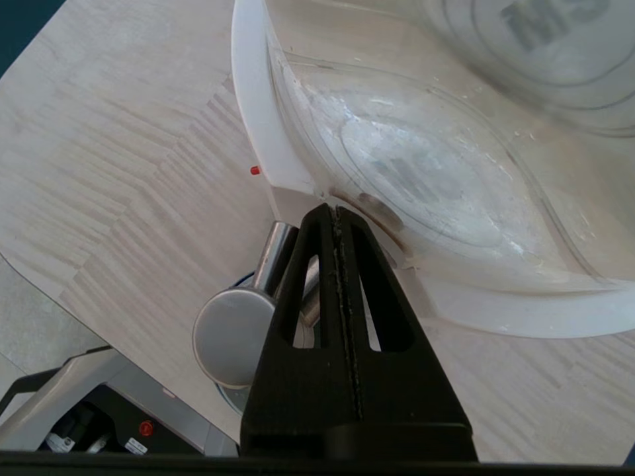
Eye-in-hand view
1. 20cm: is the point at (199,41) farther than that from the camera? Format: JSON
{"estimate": true}
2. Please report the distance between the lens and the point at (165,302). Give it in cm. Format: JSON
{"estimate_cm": 36.2}
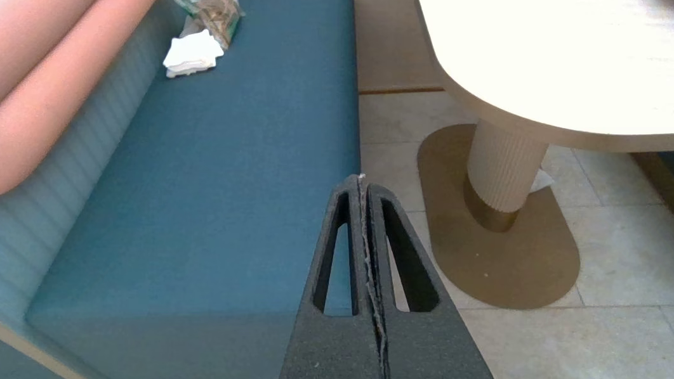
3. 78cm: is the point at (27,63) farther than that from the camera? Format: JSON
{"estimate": false}
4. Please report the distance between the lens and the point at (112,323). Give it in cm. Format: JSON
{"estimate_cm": 55.1}
